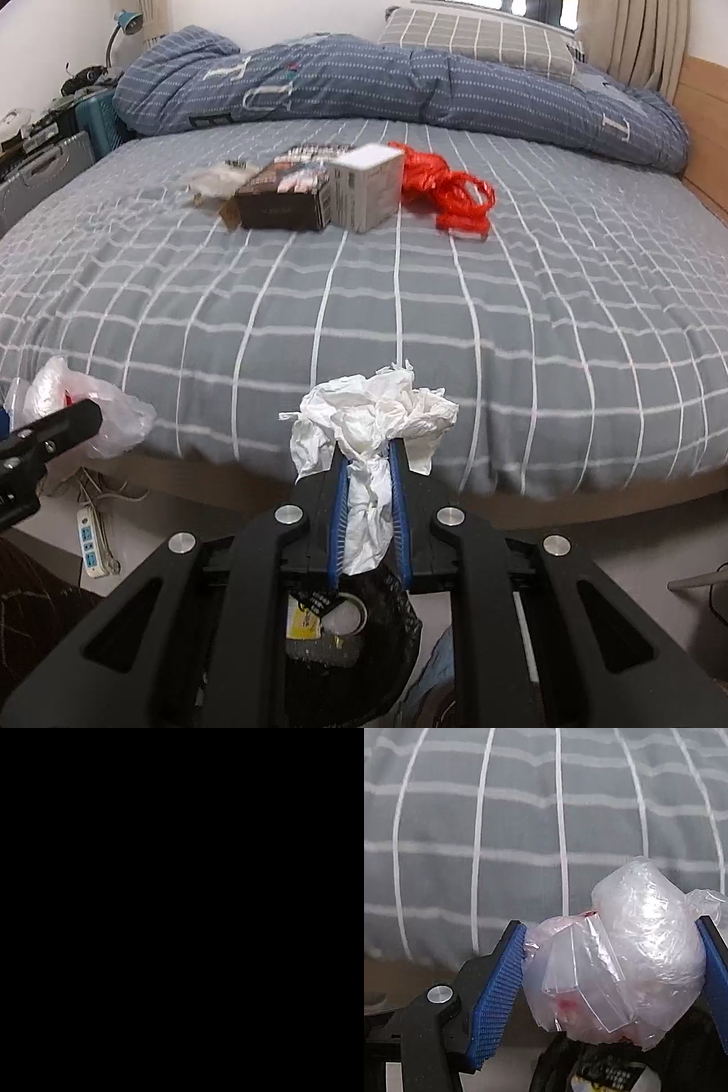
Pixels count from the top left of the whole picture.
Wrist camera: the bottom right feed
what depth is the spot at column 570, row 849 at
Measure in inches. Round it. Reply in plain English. The estimated depth of the spot at column 570, row 849 from the camera is 7 in.
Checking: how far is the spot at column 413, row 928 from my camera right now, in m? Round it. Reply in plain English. From where the picture was taken, the spot at column 413, row 928 is about 0.19 m away.
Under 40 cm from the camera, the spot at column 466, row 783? yes
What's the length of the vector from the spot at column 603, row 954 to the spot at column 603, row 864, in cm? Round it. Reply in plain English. Measured point to point, the spot at column 603, row 954 and the spot at column 603, row 864 are 9 cm apart.
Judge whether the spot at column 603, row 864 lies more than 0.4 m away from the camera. no
